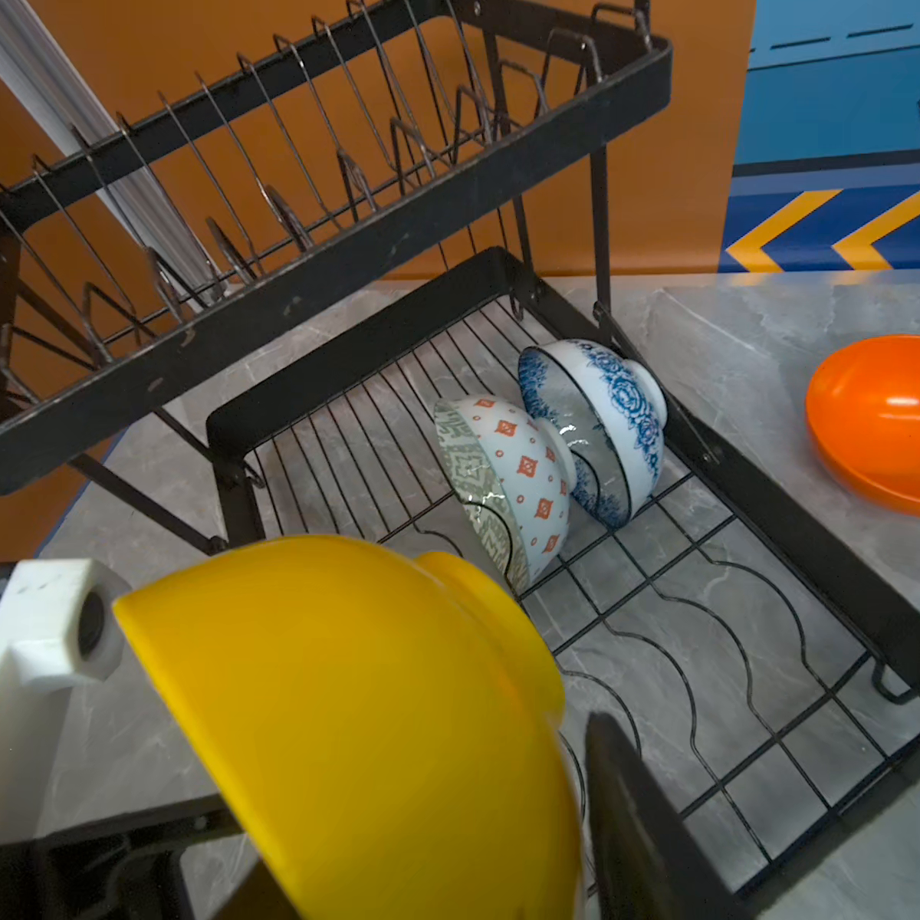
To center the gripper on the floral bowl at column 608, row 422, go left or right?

It's right for the floral bowl at column 608, row 422.

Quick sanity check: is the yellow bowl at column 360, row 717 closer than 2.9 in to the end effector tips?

Yes

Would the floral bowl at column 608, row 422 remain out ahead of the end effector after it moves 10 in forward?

No

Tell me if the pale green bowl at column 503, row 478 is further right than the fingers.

Yes

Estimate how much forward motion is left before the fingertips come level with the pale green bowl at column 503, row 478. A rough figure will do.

That'd be 16 cm.

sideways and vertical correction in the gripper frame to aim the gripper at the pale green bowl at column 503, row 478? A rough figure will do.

You'd move 1 cm to the right and 4 cm down.

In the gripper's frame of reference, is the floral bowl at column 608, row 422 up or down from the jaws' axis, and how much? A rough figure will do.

The TCP, moving up or down in the gripper's frame to center on the floral bowl at column 608, row 422, needs to go 2 cm down.

